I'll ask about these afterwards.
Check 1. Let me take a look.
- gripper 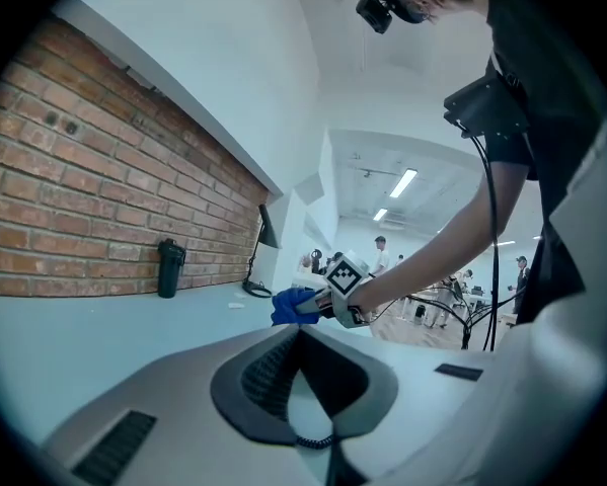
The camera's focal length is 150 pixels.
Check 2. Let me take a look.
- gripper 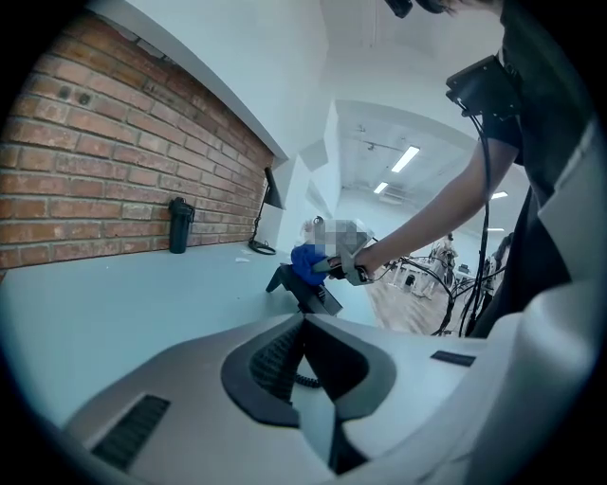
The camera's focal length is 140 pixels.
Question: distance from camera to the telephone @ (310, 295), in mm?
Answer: 356 millimetres

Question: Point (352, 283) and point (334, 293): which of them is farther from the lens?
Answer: point (334, 293)

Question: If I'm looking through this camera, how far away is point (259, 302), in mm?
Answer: 362 millimetres

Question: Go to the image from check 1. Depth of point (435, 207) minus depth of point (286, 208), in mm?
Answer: 2992 millimetres

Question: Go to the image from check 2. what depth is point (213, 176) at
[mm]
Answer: 594 millimetres

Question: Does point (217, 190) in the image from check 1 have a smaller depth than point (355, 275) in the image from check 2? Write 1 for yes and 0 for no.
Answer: 0

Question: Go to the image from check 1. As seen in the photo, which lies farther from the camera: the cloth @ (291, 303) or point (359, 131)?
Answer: point (359, 131)

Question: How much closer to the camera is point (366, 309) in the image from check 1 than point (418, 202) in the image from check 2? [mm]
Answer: 4384 millimetres

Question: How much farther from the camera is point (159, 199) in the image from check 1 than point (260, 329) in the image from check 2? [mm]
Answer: 333 millimetres

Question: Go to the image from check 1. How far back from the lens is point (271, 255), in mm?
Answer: 1040 millimetres

